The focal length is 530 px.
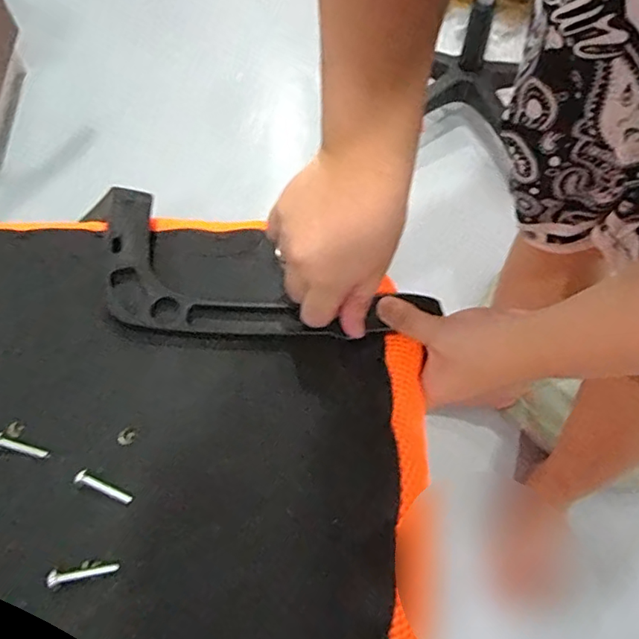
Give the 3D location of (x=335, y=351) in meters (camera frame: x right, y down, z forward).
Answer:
(0.011, 0.023, 0.370)

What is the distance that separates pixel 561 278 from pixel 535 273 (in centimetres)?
3.4

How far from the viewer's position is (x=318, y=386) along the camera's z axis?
1.198 ft

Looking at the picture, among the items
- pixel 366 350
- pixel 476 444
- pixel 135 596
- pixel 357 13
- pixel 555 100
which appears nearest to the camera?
pixel 357 13

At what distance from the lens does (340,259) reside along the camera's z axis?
1.022 ft

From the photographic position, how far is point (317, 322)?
1.124ft

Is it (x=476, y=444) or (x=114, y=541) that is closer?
(x=114, y=541)

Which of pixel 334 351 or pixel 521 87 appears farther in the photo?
pixel 521 87

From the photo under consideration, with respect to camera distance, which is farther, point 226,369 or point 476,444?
point 476,444

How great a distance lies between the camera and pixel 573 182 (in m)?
0.46

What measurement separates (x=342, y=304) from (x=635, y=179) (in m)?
0.22

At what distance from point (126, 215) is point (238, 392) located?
0.563 feet

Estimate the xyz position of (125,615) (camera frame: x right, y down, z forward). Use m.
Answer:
(-0.110, 0.168, 0.302)

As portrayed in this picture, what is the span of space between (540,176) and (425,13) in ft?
0.79

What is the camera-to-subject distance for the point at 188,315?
1.272ft

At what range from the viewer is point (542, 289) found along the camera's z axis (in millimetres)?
610

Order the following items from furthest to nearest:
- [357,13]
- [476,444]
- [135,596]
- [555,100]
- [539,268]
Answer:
[476,444]
[539,268]
[555,100]
[135,596]
[357,13]

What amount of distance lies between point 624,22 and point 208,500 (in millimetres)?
405

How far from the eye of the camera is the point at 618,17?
0.34 meters

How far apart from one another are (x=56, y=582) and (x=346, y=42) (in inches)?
13.43

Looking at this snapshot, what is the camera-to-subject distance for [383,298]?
362 mm

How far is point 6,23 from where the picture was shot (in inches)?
43.07

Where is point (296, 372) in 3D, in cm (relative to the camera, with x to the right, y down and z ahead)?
(-1.6, 3.7, 37.1)
